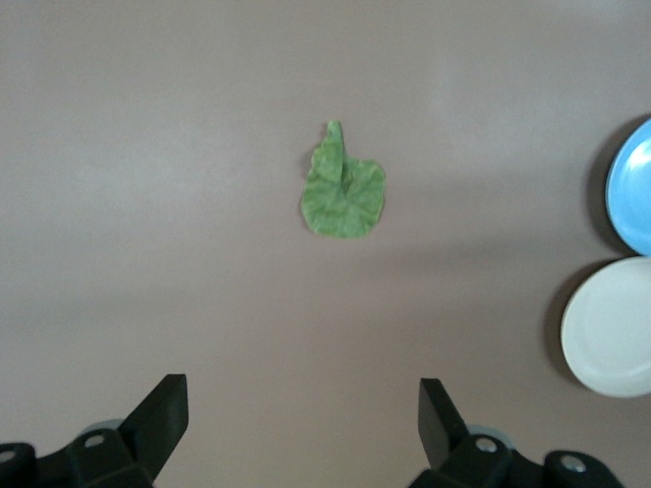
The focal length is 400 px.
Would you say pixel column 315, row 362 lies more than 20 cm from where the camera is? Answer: Yes
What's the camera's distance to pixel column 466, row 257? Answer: Estimated at 53.5 cm.
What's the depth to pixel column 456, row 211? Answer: It's roughly 52.4 cm from the lens.
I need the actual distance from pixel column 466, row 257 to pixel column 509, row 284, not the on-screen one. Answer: The distance is about 7.3 cm.
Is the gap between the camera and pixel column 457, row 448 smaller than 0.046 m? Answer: No
